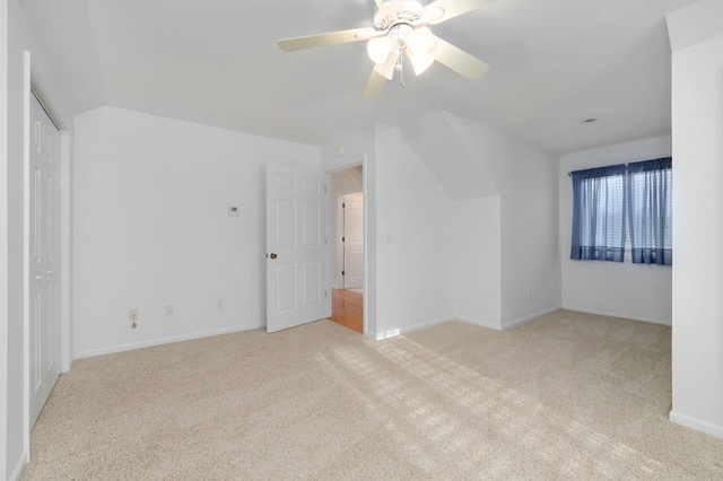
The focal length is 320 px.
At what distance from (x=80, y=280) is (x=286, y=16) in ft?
9.48

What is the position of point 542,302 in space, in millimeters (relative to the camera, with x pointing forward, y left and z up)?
(4477, -2554, -867)

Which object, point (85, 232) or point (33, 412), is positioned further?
point (85, 232)

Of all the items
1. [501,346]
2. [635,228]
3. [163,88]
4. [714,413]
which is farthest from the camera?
[635,228]

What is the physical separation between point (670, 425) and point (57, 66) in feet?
14.8

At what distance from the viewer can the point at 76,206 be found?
286 cm

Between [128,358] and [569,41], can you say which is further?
[128,358]

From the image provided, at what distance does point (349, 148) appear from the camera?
12.5 feet

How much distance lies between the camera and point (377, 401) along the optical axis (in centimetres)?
214

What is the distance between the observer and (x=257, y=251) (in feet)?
12.6

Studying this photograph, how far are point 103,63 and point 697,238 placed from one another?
394cm

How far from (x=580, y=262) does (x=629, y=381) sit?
2.61 metres

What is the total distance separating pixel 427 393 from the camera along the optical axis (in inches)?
88.4

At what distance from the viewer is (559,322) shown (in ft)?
13.4

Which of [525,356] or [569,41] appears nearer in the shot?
[569,41]

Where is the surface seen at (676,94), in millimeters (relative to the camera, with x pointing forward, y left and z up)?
(1841, -1822, 847)

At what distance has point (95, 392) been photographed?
226 cm

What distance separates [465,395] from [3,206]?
271 cm

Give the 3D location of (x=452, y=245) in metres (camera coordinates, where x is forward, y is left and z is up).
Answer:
(4.29, -1.23, -0.07)

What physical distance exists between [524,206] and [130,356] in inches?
186

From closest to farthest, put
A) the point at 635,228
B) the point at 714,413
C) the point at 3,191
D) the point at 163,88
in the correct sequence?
the point at 3,191
the point at 714,413
the point at 163,88
the point at 635,228

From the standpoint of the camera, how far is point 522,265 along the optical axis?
4.14 metres

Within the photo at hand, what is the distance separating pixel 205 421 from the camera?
192 centimetres
